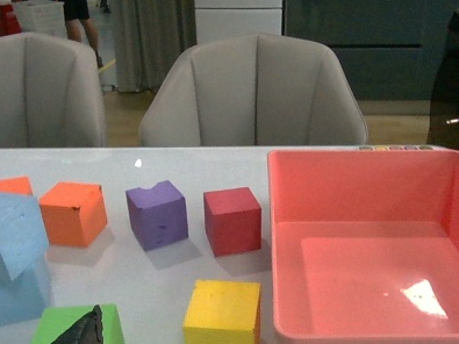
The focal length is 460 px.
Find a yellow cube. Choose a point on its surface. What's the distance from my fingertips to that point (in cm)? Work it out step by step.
Where the fingertips would meet: pixel (274, 317), depth ≈ 10.0 cm
Yellow cube: pixel (222, 317), depth ≈ 38.5 cm
Ahead = object depth - fingertip depth = 38.5 - 10.0 = 28.5 cm
Right of the fingertips ≈ -2.1 cm
Down from the fingertips ≈ 6.4 cm
Total distance = √(ahead² + right² + down²) = √(28.5² + (-2.1)² + 6.4²) = 29.3 cm
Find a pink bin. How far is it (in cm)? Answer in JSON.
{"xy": [397, 248], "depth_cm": 57.5}
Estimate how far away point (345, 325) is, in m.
0.463
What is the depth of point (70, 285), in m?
0.529
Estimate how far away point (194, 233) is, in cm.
61.9
